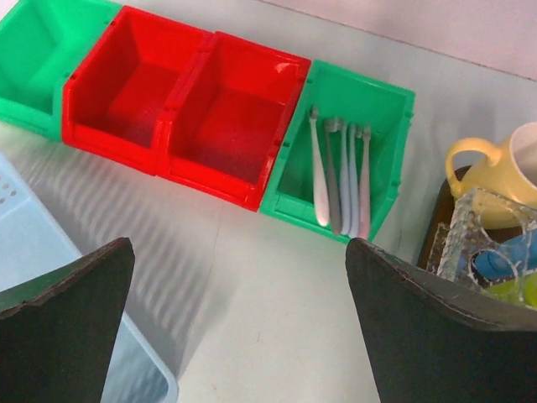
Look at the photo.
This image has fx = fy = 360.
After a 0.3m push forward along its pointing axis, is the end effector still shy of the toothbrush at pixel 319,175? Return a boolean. false
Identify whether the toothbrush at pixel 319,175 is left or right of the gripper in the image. right
